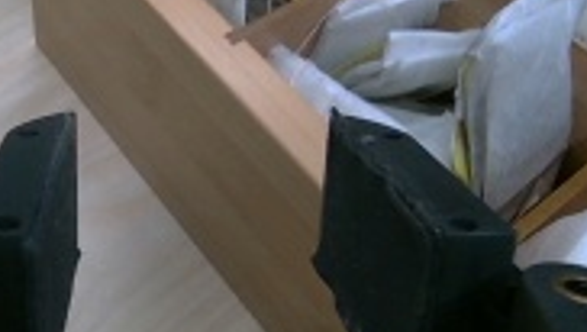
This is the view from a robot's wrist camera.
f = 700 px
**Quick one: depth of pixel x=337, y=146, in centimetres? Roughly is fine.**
That's 10 centimetres.

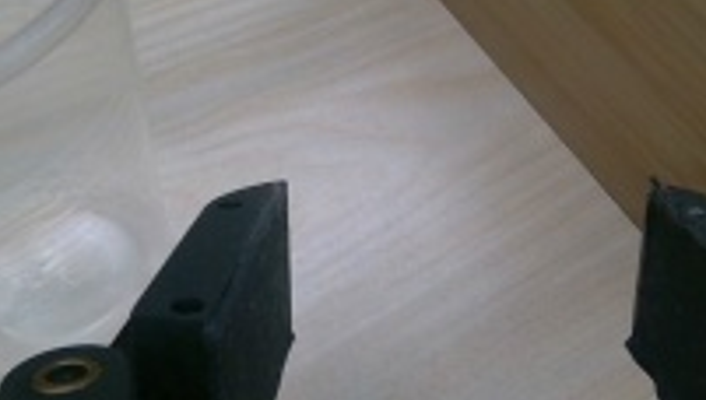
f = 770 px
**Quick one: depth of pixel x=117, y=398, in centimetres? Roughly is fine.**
That's 7 centimetres.

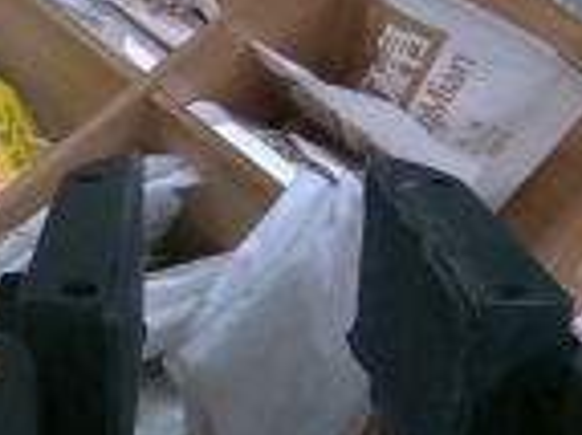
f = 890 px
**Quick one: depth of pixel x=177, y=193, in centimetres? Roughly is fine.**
That's 15 centimetres.

